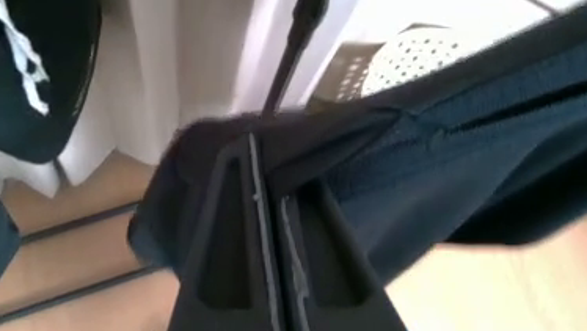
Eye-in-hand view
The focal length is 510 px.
| distance camera to the surface at (109, 236) | 119 cm |
| distance camera to the surface at (47, 297) | 110 cm |
| distance camera to the surface at (206, 21) | 87 cm |
| distance camera to the surface at (195, 88) | 106 cm |
